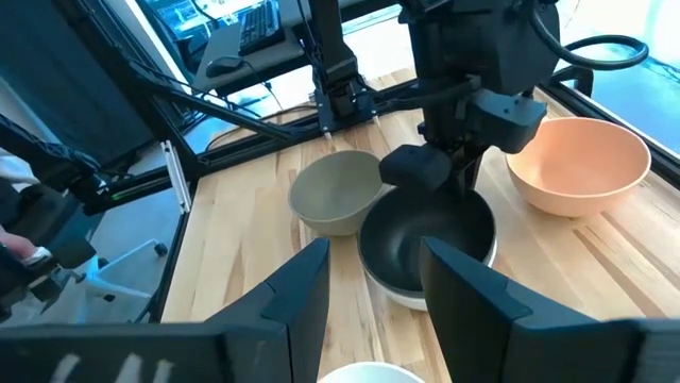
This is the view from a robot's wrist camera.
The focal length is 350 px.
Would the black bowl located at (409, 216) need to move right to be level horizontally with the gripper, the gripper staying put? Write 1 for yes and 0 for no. 0
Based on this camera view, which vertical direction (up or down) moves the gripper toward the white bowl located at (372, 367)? Down.
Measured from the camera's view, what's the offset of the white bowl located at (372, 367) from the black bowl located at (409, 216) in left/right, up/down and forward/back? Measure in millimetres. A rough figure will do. Left 57 millimetres / down 129 millimetres / back 129 millimetres.
